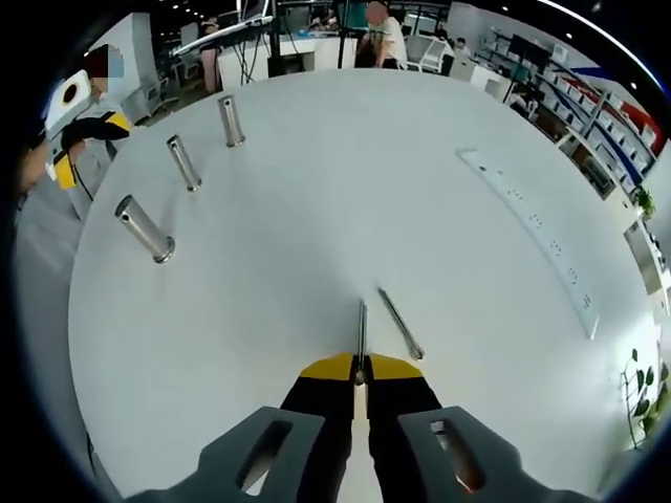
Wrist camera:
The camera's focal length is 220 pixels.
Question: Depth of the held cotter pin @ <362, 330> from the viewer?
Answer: 13.0 centimetres

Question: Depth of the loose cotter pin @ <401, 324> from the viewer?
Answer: 13.4 centimetres

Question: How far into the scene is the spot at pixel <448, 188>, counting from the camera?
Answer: 20.4 centimetres

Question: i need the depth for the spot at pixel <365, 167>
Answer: 20.8 centimetres

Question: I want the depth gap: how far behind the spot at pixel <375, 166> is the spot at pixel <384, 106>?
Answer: 8.8 centimetres

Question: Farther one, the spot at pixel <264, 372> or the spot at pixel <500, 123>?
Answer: the spot at pixel <500, 123>

